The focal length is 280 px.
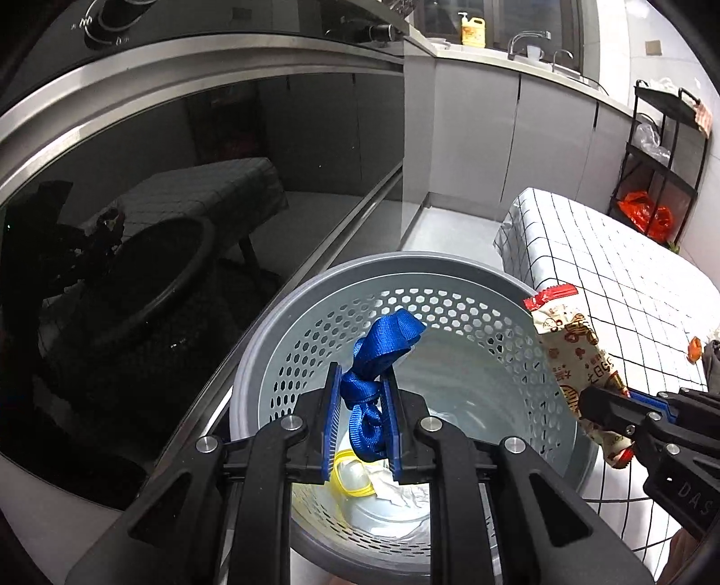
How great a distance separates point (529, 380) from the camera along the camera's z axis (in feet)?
0.722

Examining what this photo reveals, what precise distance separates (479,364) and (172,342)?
309mm

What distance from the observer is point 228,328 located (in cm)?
26.3

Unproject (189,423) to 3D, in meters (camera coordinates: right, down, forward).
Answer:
(-0.169, 0.121, 0.215)

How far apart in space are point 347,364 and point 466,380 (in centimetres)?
13.9

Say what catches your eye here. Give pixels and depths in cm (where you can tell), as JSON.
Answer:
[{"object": "black shelf rack", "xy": [662, 149]}, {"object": "knotted blue strap", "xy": [374, 360], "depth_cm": 10.1}, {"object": "small orange scrap", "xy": [695, 349]}, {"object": "grey perforated bin", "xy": [292, 300], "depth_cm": 21.8}, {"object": "black glass oven door", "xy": [171, 225]}]

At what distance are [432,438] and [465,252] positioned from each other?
3.440 feet

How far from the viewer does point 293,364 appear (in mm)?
233

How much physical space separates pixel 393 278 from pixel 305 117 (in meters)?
0.221

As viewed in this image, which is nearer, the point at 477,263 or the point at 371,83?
the point at 477,263

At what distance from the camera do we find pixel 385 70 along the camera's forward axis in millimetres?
423

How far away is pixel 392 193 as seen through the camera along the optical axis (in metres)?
0.678

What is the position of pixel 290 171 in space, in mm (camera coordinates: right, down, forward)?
(-81, -151, 288)

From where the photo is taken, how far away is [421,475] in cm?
6.6

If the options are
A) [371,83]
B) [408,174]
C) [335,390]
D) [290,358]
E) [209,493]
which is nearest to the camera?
[209,493]

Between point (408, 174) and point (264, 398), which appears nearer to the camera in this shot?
point (264, 398)

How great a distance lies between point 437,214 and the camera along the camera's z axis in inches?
48.20

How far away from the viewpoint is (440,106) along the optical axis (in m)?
0.918
